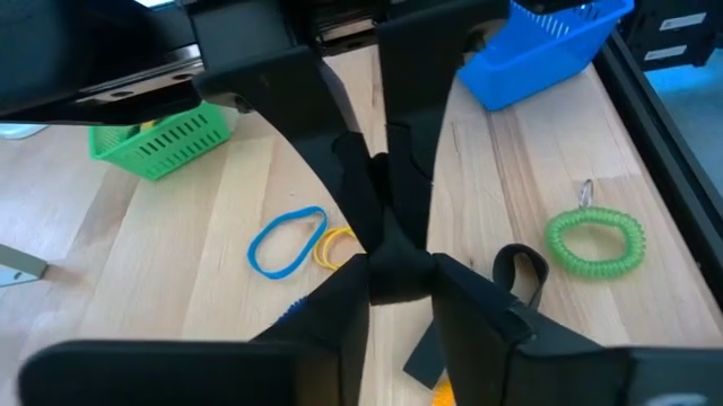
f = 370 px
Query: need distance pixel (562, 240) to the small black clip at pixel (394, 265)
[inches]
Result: Close to 6.7 inches.
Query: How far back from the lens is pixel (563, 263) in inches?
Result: Pixel (563, 263) sits about 8.8 inches away.
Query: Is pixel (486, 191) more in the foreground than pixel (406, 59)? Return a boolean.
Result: false
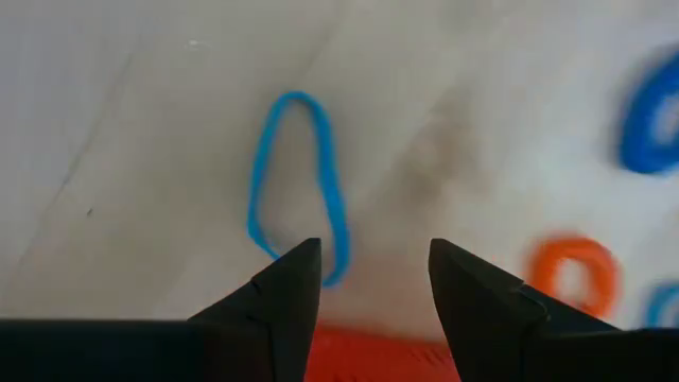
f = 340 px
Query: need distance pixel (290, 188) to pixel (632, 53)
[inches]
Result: Close to 5.8 inches.
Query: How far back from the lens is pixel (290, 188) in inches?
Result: Pixel (290, 188) sits about 5.1 inches away.
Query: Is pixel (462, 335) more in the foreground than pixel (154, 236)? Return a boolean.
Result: true
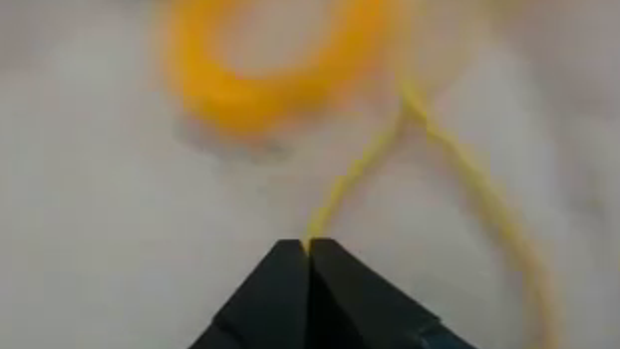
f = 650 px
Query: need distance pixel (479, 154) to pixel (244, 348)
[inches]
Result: Close to 2.8 inches.
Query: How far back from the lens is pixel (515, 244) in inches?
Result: Pixel (515, 244) sits about 4.7 inches away.
